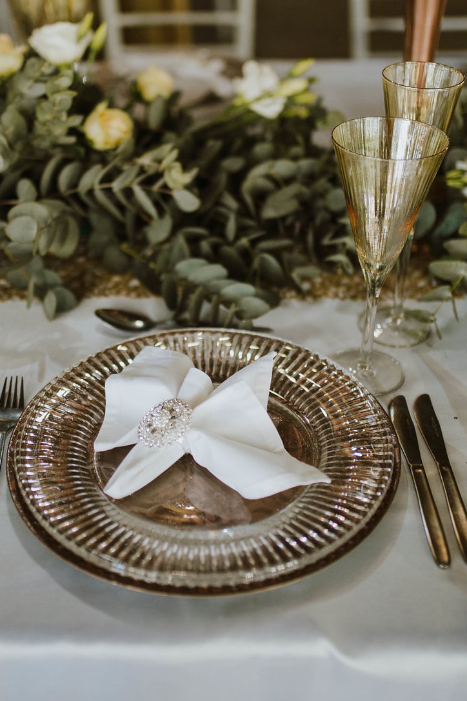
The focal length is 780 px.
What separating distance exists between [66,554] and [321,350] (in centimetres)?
38

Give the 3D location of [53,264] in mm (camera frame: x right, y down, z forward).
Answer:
(-228, -110, 971)

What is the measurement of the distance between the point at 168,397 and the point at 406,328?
0.33 metres

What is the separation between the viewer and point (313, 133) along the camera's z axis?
1206 millimetres

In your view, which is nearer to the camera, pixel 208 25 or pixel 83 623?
pixel 83 623

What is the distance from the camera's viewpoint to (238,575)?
510mm

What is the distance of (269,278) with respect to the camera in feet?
2.92

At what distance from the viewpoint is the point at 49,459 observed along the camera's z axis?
0.60 meters

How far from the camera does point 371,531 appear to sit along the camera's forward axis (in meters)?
0.55

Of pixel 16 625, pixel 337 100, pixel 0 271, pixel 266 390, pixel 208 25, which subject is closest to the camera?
pixel 16 625

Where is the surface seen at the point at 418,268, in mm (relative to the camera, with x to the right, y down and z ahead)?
(230, -102, 969)

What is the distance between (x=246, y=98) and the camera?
3.12 ft

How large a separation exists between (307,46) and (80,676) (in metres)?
3.90

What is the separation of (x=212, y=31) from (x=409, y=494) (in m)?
4.22

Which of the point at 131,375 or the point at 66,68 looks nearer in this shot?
the point at 131,375

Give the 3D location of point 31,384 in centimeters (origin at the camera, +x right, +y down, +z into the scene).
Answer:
(-20, 3, 75)

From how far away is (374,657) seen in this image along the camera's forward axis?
53cm

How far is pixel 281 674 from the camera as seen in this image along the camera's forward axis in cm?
53

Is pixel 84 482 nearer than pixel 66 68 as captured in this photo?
Yes

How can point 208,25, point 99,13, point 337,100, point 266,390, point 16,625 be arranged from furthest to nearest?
1. point 208,25
2. point 99,13
3. point 337,100
4. point 266,390
5. point 16,625

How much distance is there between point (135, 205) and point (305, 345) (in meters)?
0.27

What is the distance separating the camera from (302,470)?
578 millimetres

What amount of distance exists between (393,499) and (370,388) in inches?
6.8
